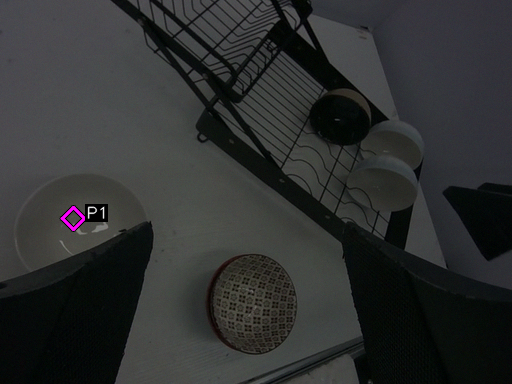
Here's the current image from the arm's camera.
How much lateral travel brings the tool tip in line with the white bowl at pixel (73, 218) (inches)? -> Maybe 8.2in to the left.
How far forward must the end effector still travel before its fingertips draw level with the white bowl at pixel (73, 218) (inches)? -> The white bowl at pixel (73, 218) is 5.5in ahead.
